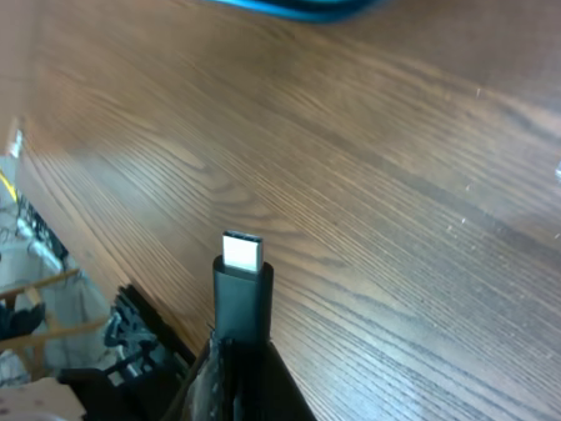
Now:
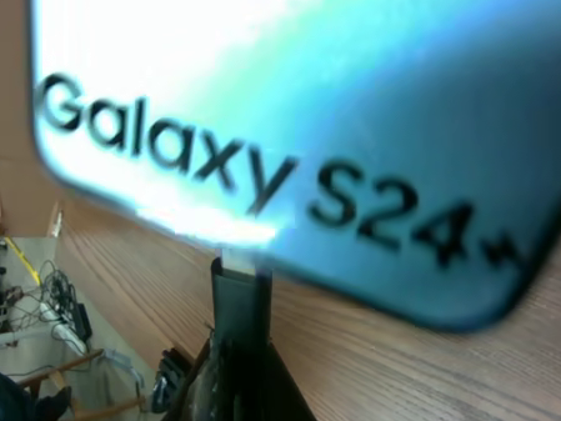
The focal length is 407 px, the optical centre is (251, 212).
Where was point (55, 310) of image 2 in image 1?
[32, 227]
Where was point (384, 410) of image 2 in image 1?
[333, 369]
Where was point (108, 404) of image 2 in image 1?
[83, 319]
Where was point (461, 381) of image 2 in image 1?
[415, 350]
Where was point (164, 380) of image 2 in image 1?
[118, 316]
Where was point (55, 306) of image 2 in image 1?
[32, 223]
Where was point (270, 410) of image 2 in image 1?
on the gripper
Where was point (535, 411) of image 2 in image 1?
[485, 388]
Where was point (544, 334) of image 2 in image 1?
[509, 313]
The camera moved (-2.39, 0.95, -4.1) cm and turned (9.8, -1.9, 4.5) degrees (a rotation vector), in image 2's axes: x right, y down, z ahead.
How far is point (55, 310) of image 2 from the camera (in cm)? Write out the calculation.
Match in image 1: (32, 227)
Lens distortion: small
Without the rotation = (32, 227) rotated by (-9.8, 1.9, -4.5) degrees = (49, 314)
Parallax in x = 49 - 55 = -6 px, too small to triangulate
Estimated depth ≈ 252.7 cm
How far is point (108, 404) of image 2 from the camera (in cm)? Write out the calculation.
Match in image 1: (83, 319)
Lens distortion: small
Without the rotation = (83, 319) rotated by (-9.8, 1.9, -4.5) degrees = (100, 409)
Parallax in x = 100 - 108 = -8 px, too small to triangulate
Estimated depth ≈ 212.1 cm
